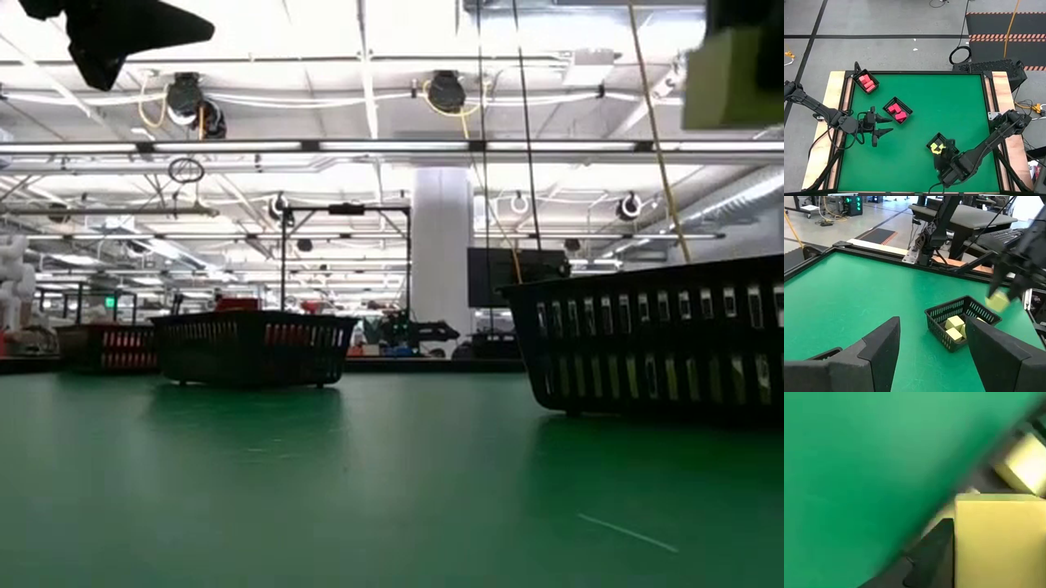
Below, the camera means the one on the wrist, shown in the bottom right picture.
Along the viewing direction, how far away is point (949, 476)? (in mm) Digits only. 226
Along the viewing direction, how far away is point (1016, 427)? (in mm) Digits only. 185
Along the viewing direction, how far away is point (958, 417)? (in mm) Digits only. 224
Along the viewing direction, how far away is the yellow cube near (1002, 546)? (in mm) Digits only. 90
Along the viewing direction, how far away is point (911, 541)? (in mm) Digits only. 225
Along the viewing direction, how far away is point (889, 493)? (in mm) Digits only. 222
